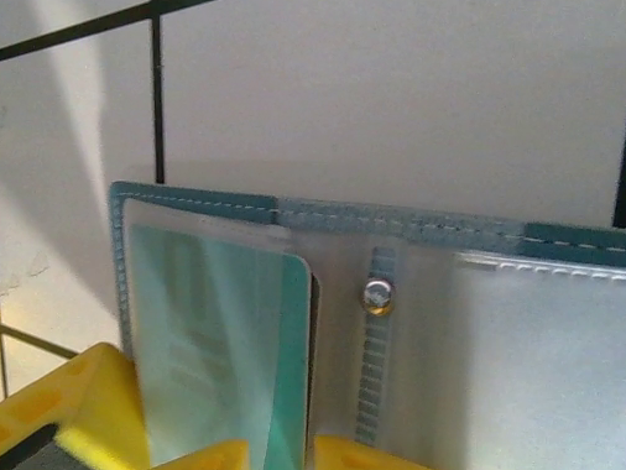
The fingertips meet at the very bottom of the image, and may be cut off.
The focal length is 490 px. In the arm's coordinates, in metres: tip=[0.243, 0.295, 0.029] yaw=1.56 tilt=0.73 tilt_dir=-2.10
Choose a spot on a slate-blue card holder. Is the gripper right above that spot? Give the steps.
Slate-blue card holder: at (467, 353)
Where the gripper would land: (299, 450)
Error right in the image ≈ 0.030 m
Error up in the image ≈ 0.022 m
Image right, in the arm's axes = (cos(yaw), sin(yaw)) = (cos(1.56), sin(1.56)) = (0.011, 1.000)
Image up, in the arm's axes = (-sin(yaw), cos(yaw)) = (-1.000, 0.011)
Move = error right · image right + error up · image up = 0.030 · (0.011, 1.000) + 0.022 · (-1.000, 0.011) = (-0.022, 0.030) m
New position = tip + move = (0.243, 0.295) + (-0.022, 0.030) = (0.221, 0.325) m
Distance to move = √((-0.022)² + 0.030²) = 0.037 m
Lined up (within 0.02 m)? 0.037 ≥ 0.02, so no
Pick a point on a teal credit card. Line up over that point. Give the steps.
Teal credit card: at (225, 353)
Where the gripper would land: (299, 450)
Error right in the image ≈ -0.018 m
Error up in the image ≈ 0.017 m
Image right, in the arm's axes = (cos(yaw), sin(yaw)) = (cos(1.56), sin(1.56)) = (0.011, 1.000)
Image up, in the arm's axes = (-sin(yaw), cos(yaw)) = (-1.000, 0.011)
Move = error right · image right + error up · image up = -0.018 · (0.011, 1.000) + 0.017 · (-1.000, 0.011) = (-0.017, -0.018) m
New position = tip + move = (0.243, 0.295) + (-0.017, -0.018) = (0.226, 0.277) m
Distance to move = √((-0.017)² + (-0.018)²) = 0.025 m
Lined up before moving (within 0.02 m)? 0.025 ≥ 0.02, so no
